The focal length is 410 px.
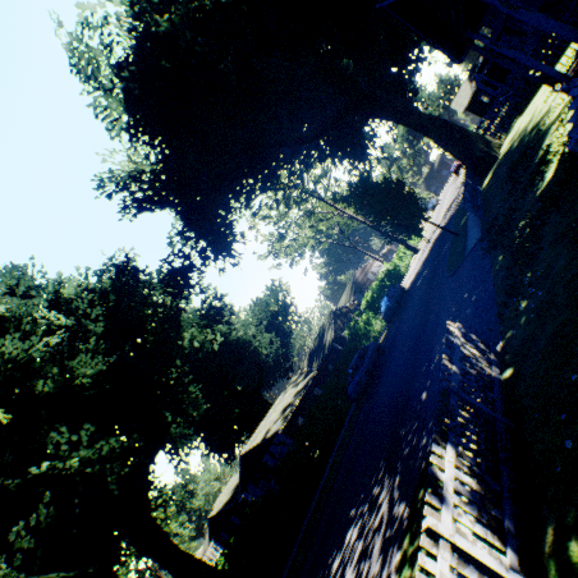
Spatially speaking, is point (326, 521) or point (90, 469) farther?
point (90, 469)

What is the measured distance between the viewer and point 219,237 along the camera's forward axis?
31.6 m

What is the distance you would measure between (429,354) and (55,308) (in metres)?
26.0

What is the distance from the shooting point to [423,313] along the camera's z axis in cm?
2075

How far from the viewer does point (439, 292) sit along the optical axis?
19.8m

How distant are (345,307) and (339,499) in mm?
38404

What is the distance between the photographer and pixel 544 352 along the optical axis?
668 cm

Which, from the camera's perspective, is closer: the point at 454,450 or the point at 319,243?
the point at 454,450

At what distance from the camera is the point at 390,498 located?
34.1 feet

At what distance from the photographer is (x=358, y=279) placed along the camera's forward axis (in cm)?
6822

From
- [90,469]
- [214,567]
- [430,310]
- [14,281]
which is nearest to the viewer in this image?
[430,310]

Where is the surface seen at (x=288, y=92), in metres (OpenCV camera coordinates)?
(0.04, -11.07, 22.29)

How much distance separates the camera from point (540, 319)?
7462 millimetres

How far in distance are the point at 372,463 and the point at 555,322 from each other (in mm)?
9187

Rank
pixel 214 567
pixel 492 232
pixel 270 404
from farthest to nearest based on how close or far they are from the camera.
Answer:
pixel 270 404
pixel 214 567
pixel 492 232

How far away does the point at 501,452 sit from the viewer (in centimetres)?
583

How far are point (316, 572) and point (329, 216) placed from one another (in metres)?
46.8

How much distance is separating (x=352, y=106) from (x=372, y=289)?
29.9 meters

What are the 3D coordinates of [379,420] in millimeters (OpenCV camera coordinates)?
(3819, 5376, 17152)

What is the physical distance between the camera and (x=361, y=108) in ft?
97.6

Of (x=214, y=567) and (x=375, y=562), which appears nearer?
(x=375, y=562)

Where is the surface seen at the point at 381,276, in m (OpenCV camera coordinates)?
(12.37, -1.65, 52.76)

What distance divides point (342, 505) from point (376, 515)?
4933mm
